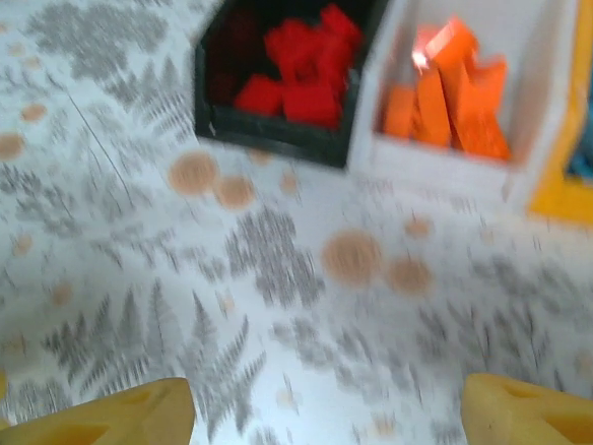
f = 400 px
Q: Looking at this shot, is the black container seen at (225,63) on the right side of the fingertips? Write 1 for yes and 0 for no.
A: 0
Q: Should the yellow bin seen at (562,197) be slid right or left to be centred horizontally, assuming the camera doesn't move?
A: left
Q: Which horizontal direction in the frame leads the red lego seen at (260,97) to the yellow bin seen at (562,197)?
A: right
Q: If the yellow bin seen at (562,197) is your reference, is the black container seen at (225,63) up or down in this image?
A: up
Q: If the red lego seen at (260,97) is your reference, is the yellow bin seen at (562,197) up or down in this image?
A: down
